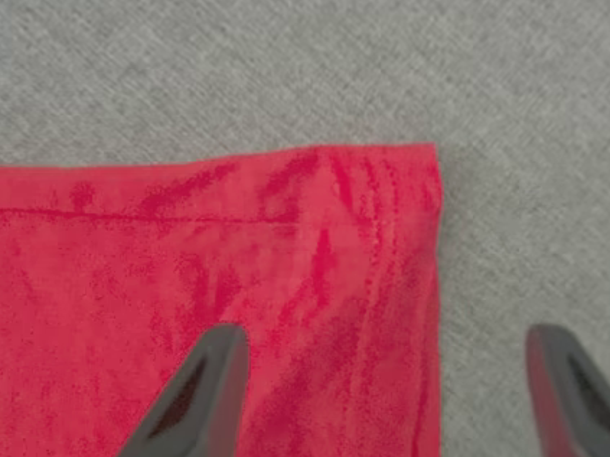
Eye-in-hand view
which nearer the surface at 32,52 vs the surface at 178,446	the surface at 178,446
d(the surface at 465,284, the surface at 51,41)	118 mm
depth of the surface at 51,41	183 mm
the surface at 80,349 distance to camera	170 mm
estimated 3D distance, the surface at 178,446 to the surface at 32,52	132 mm
